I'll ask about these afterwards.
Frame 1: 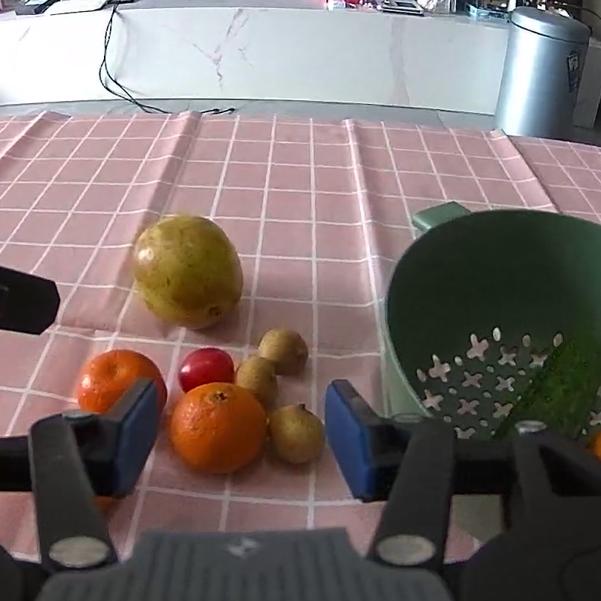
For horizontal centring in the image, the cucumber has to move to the left.
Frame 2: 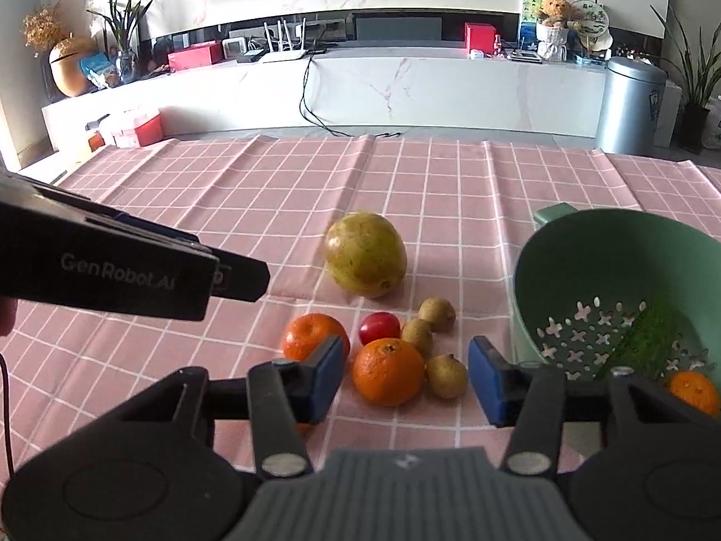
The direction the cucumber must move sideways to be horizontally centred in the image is left.
